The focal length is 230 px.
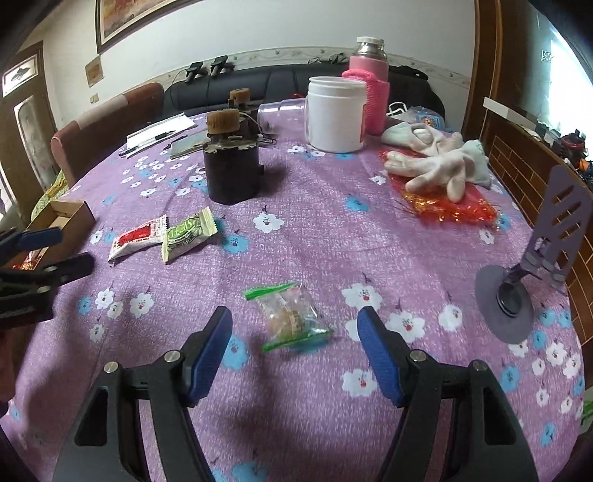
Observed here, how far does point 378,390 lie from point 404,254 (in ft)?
0.320

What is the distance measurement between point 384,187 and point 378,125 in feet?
0.599

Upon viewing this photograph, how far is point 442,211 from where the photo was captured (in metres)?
0.184

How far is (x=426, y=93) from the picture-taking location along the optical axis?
3.017 feet

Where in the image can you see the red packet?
(139, 237)

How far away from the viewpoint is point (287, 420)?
0.323ft

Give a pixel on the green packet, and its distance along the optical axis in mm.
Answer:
(189, 234), 173 mm

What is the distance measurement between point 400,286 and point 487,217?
0.141 m

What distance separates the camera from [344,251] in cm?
17.7

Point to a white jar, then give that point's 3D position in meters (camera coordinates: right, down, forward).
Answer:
(335,113), at (0.053, -0.176, 0.255)

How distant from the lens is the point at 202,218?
184mm

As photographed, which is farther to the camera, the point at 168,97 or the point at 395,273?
the point at 168,97

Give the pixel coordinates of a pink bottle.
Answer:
[371, 89]

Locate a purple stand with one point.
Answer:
(516,283)

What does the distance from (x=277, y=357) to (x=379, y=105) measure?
0.386 m

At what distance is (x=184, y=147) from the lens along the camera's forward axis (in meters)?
0.350

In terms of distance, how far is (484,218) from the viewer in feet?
0.569

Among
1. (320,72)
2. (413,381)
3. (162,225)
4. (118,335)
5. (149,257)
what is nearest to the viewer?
(413,381)

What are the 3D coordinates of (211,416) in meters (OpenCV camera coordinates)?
(-0.048, 0.096, 0.099)

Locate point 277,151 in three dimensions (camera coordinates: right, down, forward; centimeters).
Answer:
(-2.4, -13.0, 28.3)

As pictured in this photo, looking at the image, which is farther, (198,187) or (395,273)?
(198,187)

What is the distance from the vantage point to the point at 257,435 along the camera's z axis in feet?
0.303

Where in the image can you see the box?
(63,219)
